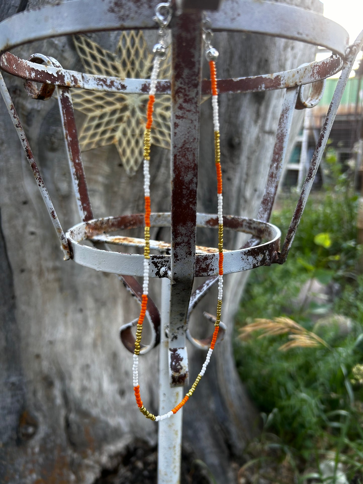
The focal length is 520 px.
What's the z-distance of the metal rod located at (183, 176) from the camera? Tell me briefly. Roughly 22.3 centimeters.
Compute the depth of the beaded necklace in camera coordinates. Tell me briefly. 23.1 centimeters, roughly.
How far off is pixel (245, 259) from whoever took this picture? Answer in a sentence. That's 26.1 centimeters.
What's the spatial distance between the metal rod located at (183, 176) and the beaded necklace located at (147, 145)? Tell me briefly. Around 2.3 centimeters, point to point.
